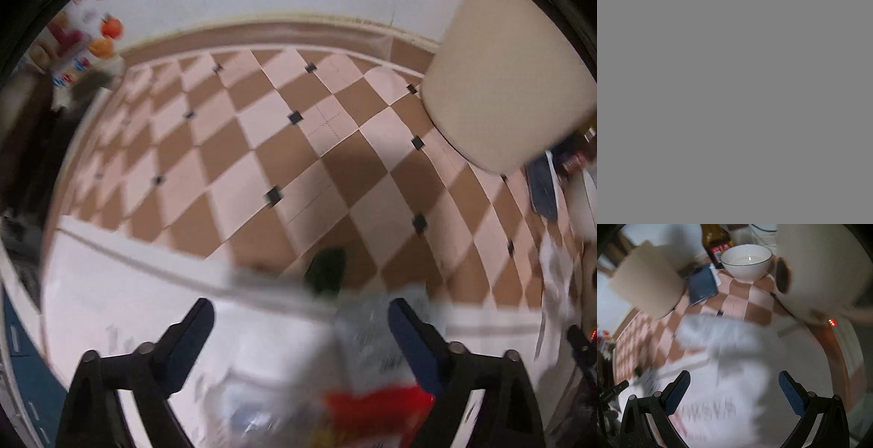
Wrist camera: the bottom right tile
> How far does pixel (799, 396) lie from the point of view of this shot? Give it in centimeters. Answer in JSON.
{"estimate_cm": 6.2}
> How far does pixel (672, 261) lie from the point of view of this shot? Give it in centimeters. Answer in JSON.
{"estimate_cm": 25.1}
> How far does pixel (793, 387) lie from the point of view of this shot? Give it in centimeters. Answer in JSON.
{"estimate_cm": 7.2}
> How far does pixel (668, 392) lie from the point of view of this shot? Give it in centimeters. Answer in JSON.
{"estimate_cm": 6.5}
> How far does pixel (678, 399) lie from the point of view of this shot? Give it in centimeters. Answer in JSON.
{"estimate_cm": 7.3}
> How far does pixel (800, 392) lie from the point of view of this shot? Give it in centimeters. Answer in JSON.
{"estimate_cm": 6.5}
